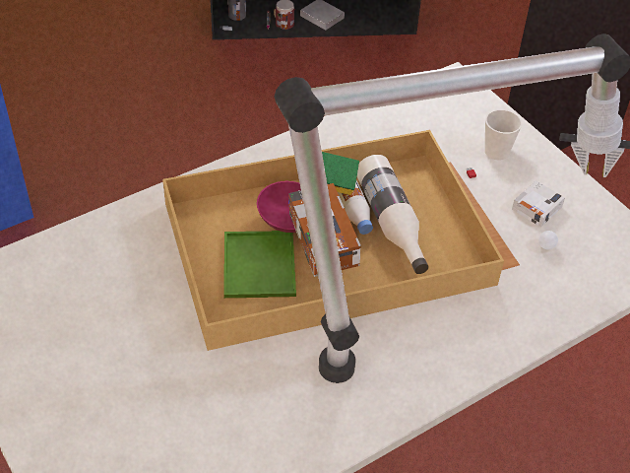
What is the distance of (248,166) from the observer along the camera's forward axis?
2159mm

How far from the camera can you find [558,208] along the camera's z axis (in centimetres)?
219.0

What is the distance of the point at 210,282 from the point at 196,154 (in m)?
1.56

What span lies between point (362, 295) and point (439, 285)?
0.16 metres

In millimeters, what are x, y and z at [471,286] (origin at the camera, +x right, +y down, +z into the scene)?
(311, 99, 2026)

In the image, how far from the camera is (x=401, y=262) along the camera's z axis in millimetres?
2081

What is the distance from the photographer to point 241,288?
2018mm

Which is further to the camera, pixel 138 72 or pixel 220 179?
pixel 138 72

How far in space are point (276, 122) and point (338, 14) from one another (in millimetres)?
660

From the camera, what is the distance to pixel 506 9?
4167 millimetres

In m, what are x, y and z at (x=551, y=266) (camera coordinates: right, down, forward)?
(0.488, 0.062, 2.091)

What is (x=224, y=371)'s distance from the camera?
1.89m

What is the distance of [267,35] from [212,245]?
2.05 m

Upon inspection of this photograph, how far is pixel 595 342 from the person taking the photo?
9.944 feet

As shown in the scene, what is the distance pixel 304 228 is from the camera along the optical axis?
1.99 metres

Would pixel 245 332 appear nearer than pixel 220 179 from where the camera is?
Yes

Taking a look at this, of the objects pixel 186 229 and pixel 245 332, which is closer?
pixel 245 332
